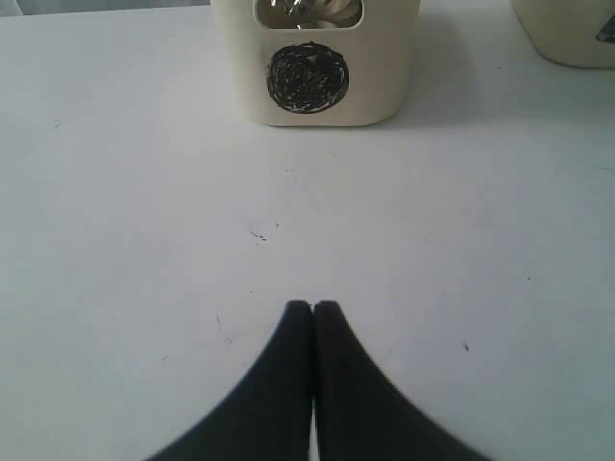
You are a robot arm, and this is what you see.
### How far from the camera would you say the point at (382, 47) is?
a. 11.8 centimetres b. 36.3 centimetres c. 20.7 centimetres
b.

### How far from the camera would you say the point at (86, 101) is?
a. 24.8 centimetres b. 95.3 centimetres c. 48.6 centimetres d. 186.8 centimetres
c.

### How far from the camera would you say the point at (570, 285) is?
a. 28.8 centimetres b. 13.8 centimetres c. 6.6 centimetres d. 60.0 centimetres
a.

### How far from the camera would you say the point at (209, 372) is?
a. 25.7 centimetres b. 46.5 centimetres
a.

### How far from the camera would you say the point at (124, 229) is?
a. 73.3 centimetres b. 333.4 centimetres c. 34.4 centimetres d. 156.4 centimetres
c.

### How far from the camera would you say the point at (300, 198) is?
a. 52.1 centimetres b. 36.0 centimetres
b.

